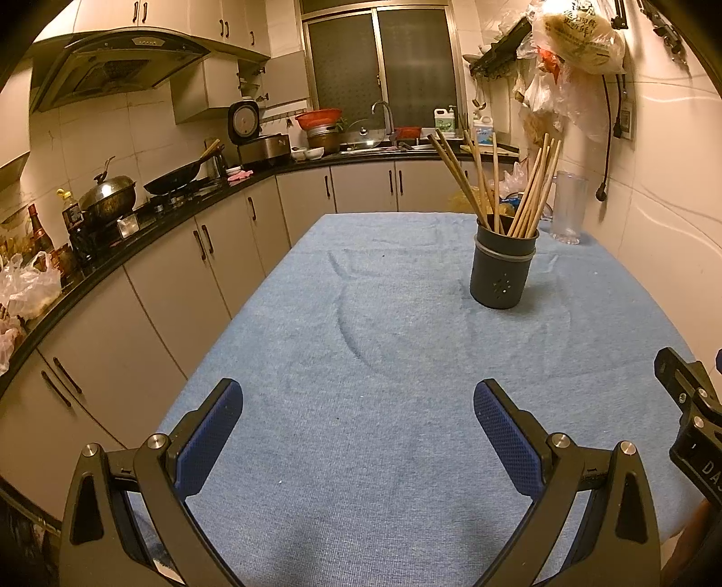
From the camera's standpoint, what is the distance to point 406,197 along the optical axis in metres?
1.473

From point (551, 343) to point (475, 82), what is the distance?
1.964 m

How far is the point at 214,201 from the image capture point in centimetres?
102.8

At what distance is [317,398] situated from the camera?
24.3cm

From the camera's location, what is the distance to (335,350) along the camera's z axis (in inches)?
11.58

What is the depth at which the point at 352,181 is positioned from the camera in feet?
4.838

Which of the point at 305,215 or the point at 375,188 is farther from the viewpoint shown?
the point at 305,215

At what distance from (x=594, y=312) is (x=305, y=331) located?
400 mm

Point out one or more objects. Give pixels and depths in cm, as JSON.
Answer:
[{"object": "blue tablecloth", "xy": [384, 342], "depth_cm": 29.5}, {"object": "dark grey utensil holder", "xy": [501, 268], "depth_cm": 29.2}]

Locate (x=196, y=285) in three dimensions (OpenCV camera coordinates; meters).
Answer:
(-0.643, -0.065, 0.964)

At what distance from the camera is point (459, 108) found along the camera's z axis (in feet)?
5.096

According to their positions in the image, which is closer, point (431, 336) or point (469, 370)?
point (469, 370)

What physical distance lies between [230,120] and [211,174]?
0.396 meters

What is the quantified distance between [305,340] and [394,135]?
1813 millimetres

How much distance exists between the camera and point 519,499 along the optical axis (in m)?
0.138

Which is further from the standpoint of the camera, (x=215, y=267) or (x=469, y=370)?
(x=215, y=267)

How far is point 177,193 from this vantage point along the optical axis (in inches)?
42.01

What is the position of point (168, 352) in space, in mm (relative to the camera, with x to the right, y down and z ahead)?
(-684, 183, 812)
